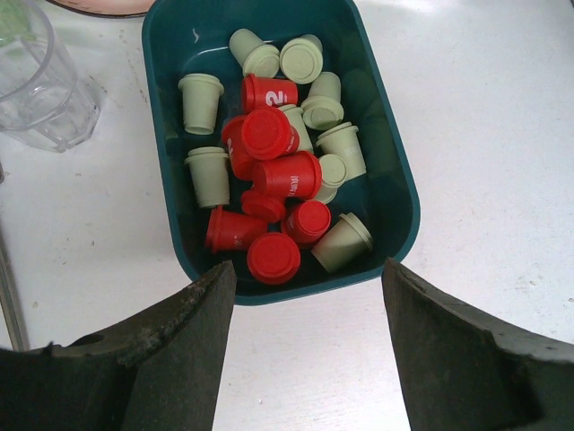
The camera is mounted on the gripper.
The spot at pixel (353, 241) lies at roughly 26.0 cm from the camera.
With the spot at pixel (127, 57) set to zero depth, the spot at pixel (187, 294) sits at -21.0 cm.
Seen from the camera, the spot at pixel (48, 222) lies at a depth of 27.8 cm.
